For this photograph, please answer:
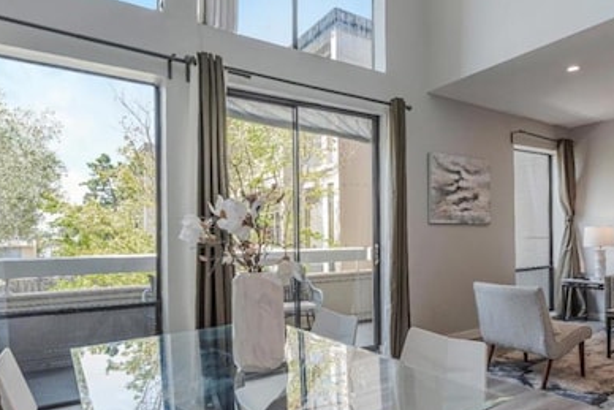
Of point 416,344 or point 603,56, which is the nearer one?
point 416,344

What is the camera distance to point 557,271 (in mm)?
6111

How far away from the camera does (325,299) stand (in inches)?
169

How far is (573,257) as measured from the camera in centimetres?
595

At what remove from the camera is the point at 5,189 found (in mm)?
3101

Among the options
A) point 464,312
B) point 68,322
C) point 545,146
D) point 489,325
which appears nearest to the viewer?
point 68,322

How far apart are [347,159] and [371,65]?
1010mm

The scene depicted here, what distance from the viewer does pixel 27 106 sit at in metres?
3.19

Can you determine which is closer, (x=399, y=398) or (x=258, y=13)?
(x=399, y=398)

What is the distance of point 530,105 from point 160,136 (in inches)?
160

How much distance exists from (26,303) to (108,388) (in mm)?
1682

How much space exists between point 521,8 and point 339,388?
3.56 metres

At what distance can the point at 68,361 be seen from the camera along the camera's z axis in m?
3.26

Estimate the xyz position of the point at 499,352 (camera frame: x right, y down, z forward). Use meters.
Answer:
(1.95, 1.49, 4.32)

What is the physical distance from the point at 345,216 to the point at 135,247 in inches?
77.7

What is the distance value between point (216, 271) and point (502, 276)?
3.77 m

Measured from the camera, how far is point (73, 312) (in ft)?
10.5

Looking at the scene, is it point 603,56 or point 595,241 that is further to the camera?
point 595,241

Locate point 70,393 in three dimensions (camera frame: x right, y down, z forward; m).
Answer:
(-1.59, 1.29, 3.16)

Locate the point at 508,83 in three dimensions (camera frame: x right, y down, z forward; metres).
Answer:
(2.03, -1.21, 4.46)

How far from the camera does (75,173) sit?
328cm

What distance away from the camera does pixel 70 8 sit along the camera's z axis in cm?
323

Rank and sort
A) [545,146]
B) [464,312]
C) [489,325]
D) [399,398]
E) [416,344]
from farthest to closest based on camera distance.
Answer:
[545,146], [464,312], [489,325], [416,344], [399,398]
